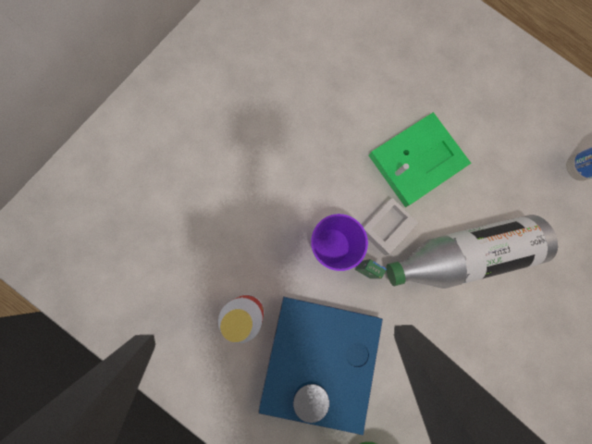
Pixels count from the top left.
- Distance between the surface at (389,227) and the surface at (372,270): 3 in
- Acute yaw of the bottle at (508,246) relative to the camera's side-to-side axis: 14 degrees
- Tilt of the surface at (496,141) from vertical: 90 degrees
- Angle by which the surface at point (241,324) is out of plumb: 90 degrees
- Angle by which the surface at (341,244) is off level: 0 degrees
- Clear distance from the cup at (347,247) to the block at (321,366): 2 in
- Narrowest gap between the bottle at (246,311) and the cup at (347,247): 3 in
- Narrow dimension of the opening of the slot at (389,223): 1 in
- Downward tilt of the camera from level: 80 degrees
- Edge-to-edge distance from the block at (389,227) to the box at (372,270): 1 in
